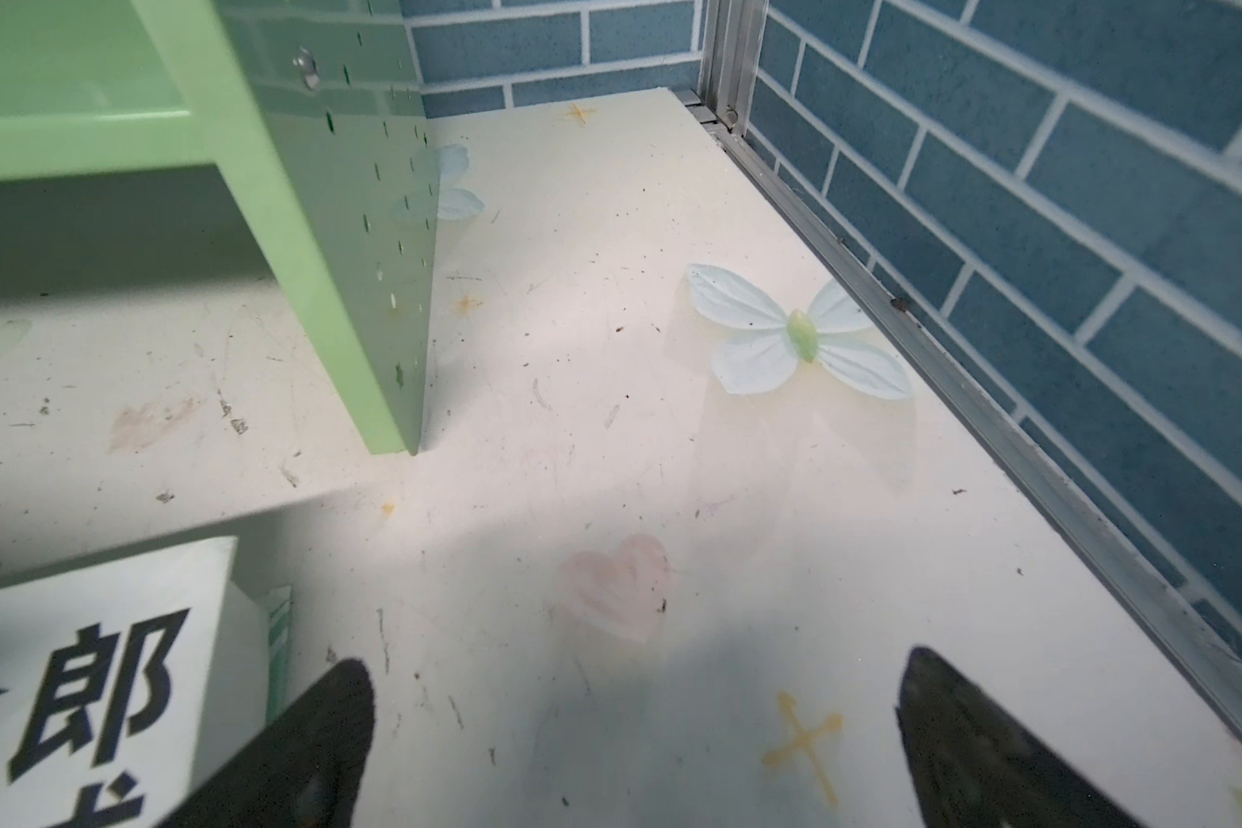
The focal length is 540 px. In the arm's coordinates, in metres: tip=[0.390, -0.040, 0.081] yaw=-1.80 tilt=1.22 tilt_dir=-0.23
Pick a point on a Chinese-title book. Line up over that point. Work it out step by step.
Chinese-title book: at (60, 683)
Spot straight below the gripper: (619, 764)
Error right in the picture ~ -0.130 m
Error up in the picture ~ 0.010 m
Picture right, in the arm's axes = (cos(yaw), sin(yaw)) = (cos(-1.80), sin(-1.80)) = (-0.227, -0.974)
Picture up, in the arm's axes = (-sin(yaw), cos(yaw)) = (0.974, -0.227)
Move = error right * picture right + error up * picture up = -0.130 * (-0.227, -0.974) + 0.010 * (0.974, -0.227) = (0.039, 0.124) m
New position = tip + move = (0.390, -0.040) + (0.039, 0.124) = (0.429, 0.084) m
Length of the move = sqrt(0.039**2 + 0.124**2) = 0.130 m
Lined up already (within 0.02 m)? 0.130 >= 0.02, so no
